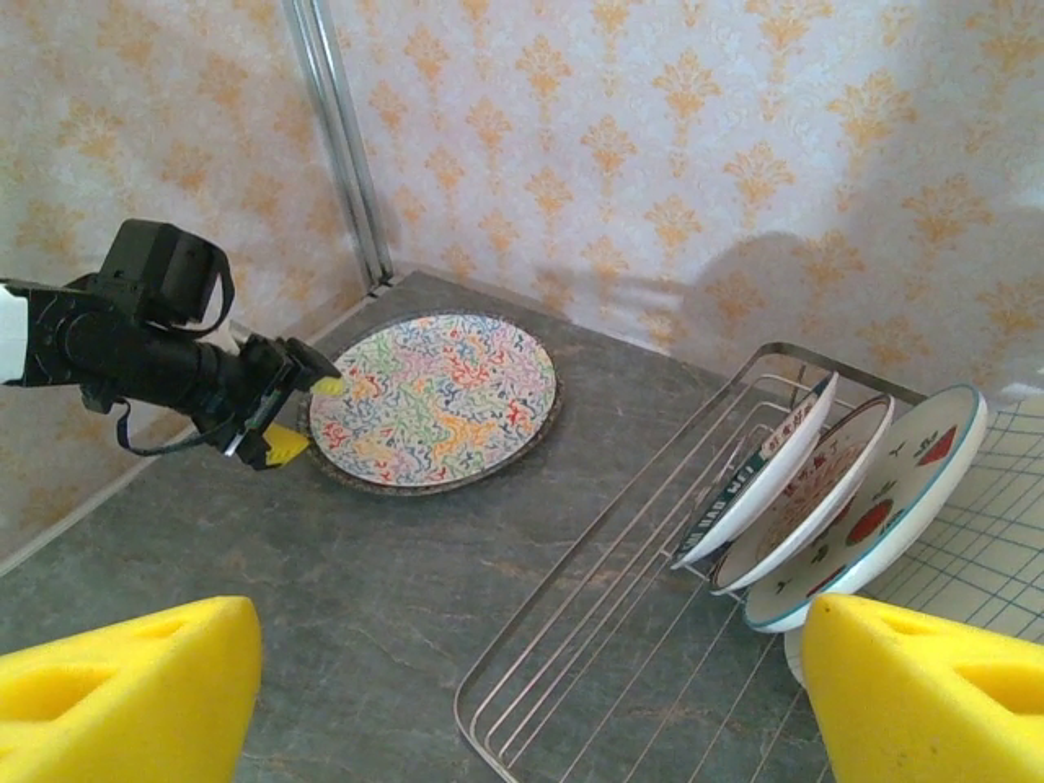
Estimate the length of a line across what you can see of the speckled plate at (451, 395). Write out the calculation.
Real size ≈ 25.1 cm
Edge pixels: (314, 441), (552, 362)
Apparent size = √((552 − 314)² + (441 − 362)²) = 251 px
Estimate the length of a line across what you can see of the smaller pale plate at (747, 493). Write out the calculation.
Real size ≈ 14.7 cm
Edge pixels: (680, 566), (833, 401)
Apparent size = √((833 − 680)² + (566 − 401)²) = 225 px
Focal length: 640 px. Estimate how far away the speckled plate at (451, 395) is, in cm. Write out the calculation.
Distance = focal length × real size / apparent size = 640 × 25.1 / 251 = 64.0 cm
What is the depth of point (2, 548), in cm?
63.1
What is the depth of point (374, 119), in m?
0.76
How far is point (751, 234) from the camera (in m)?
0.57
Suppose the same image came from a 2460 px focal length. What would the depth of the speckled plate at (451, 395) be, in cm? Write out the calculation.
Distance = focal length × real size / apparent size = 2460 × 25.1 / 251 = 246.0 cm
